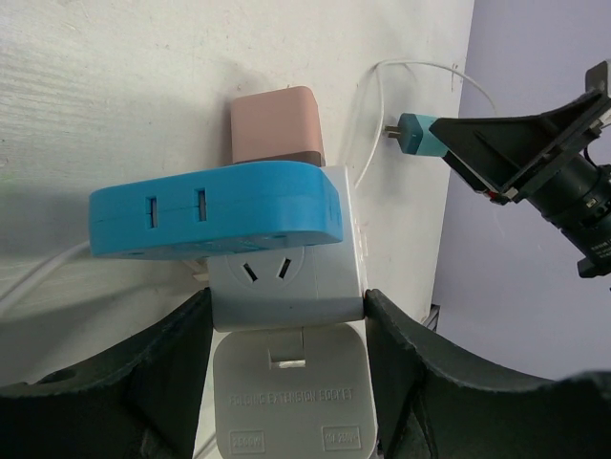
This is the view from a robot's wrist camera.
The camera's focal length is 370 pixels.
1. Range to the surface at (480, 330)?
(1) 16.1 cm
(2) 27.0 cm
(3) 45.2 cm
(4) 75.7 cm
(4)
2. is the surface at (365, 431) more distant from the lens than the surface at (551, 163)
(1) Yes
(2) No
(2)
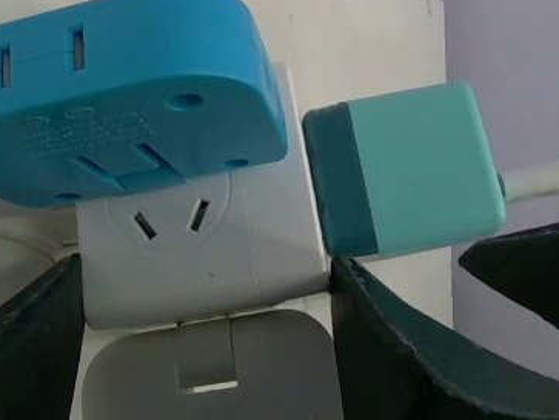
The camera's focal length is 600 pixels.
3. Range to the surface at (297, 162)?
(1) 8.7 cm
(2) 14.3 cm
(2)
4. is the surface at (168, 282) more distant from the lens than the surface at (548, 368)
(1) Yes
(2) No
(2)
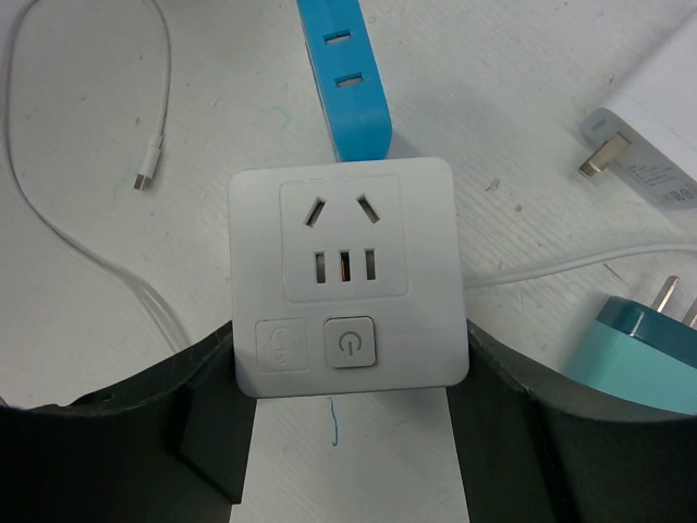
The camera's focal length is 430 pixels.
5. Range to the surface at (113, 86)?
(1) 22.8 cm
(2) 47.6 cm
(1)
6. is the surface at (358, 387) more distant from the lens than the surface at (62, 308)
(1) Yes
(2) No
(2)
